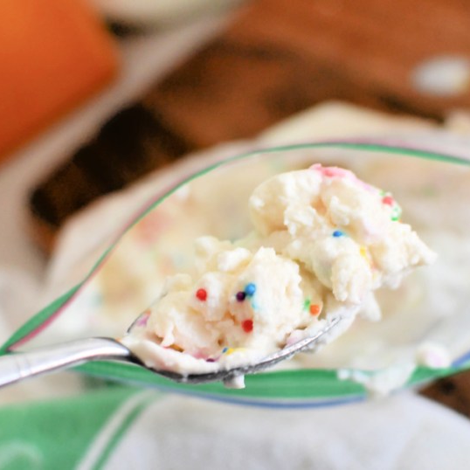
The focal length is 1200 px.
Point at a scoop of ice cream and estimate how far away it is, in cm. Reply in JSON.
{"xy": [281, 273], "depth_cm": 22.1}
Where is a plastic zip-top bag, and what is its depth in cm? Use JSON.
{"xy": [419, 319], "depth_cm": 29.3}
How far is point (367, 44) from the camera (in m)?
0.387
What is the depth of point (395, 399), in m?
0.276
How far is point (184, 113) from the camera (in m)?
0.392
